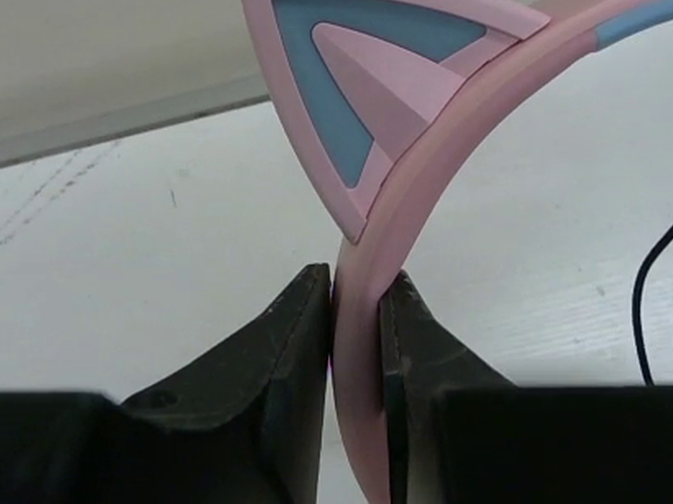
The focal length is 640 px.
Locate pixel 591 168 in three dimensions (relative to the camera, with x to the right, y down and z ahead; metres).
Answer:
(0.184, -0.060, 0.445)

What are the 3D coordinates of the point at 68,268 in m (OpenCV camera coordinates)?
(-0.211, 0.012, 0.527)

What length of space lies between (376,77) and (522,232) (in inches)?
14.07

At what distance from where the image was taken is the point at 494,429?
0.032 metres

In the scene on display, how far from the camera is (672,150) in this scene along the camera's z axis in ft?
1.424

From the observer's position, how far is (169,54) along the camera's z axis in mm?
522

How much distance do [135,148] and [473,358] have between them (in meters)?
0.502

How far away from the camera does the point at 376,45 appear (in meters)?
0.108

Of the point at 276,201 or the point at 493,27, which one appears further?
the point at 276,201

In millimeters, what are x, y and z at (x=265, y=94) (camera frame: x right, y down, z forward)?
(-59, -132, 535)

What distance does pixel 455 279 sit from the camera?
448 mm

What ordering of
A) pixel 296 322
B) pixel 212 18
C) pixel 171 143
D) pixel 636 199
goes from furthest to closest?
pixel 171 143 > pixel 212 18 > pixel 636 199 > pixel 296 322

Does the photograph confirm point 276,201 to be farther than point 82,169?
No

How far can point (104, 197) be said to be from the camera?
53.8 centimetres

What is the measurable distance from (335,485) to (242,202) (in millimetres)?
218

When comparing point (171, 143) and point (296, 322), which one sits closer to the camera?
point (296, 322)

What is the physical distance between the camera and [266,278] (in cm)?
48.3

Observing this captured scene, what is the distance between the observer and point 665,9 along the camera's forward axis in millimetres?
103

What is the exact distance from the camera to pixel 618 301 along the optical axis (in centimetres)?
41.6

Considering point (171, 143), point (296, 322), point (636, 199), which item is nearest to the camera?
point (296, 322)

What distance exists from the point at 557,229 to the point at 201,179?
0.278 meters

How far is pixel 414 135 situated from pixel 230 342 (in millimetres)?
48

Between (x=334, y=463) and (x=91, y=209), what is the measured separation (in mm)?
283
